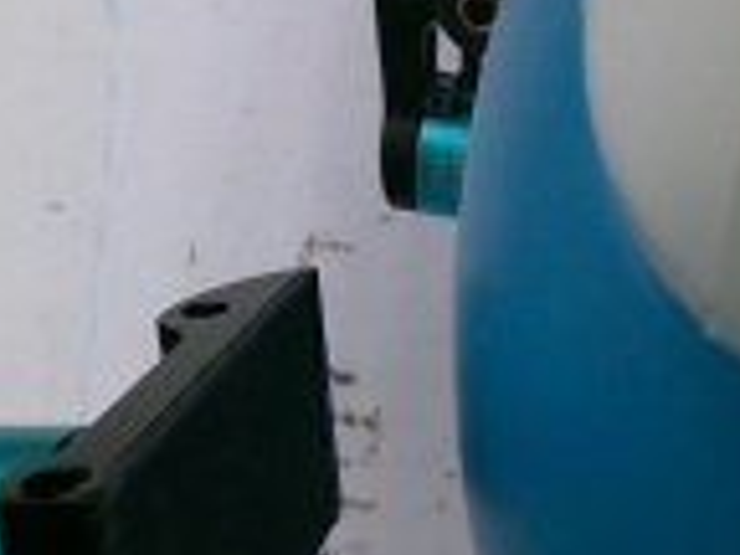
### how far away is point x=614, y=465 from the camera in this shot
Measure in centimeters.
9.5

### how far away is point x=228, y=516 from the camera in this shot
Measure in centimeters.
9.0

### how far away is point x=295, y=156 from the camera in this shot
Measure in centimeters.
30.6

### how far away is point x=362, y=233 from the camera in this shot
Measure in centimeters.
29.9

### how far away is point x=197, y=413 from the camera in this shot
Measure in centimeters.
8.5

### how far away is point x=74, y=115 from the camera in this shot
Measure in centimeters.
32.4

